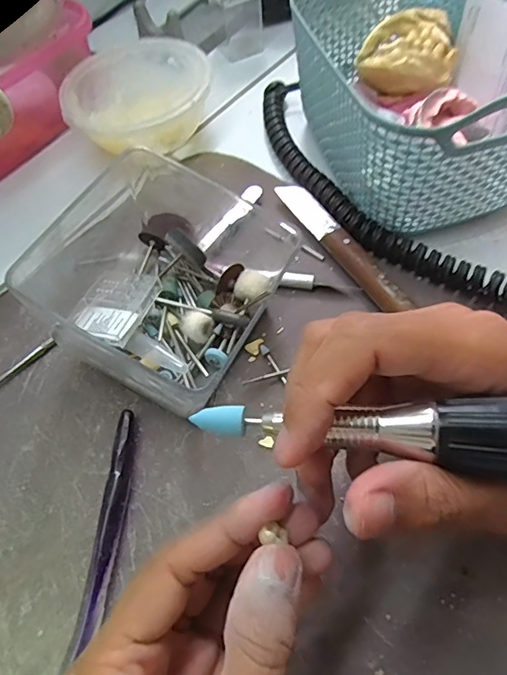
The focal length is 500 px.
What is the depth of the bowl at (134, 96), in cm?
35.4
